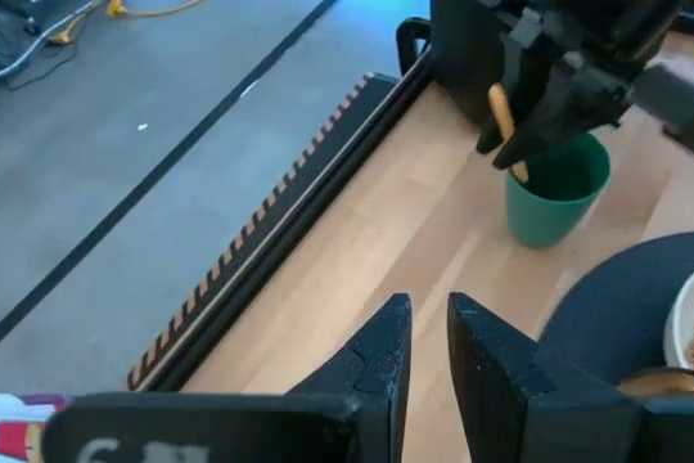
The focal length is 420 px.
| sideways alignment to the orange-handled spoon near (500,118) | 6 centimetres to the right. |
| gripper approach distance the orange-handled spoon near (500,118) | 19 centimetres. |
